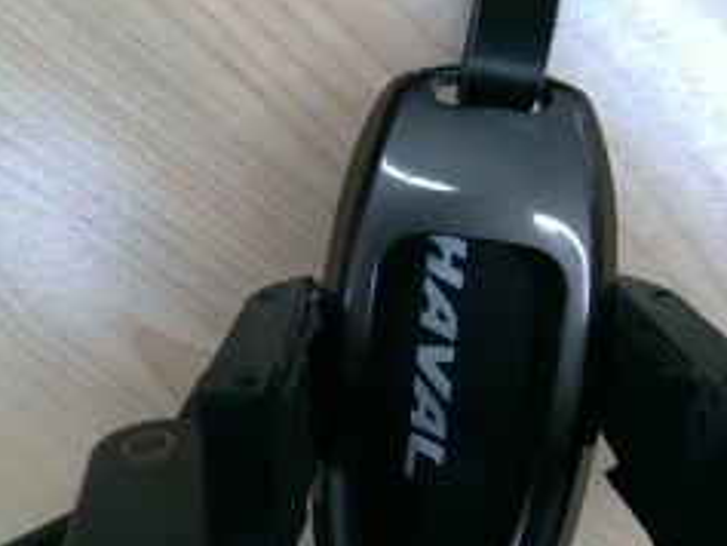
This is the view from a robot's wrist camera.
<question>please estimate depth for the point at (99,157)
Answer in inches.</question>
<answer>5.5 inches from the camera.</answer>
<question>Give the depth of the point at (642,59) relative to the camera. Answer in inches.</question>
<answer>Roughly 4.8 inches from the viewpoint.</answer>
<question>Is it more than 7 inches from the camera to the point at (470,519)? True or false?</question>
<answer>false</answer>
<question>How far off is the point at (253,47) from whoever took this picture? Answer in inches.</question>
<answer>Somewhere near 5.2 inches.</answer>
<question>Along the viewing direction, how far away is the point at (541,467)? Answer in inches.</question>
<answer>Close to 3.1 inches.</answer>
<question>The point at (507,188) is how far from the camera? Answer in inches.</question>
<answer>Around 3.0 inches.</answer>
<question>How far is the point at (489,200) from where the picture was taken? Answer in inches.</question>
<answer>Looks like 3.1 inches.</answer>
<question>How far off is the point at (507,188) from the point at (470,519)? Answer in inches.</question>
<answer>They're about 1.6 inches apart.</answer>
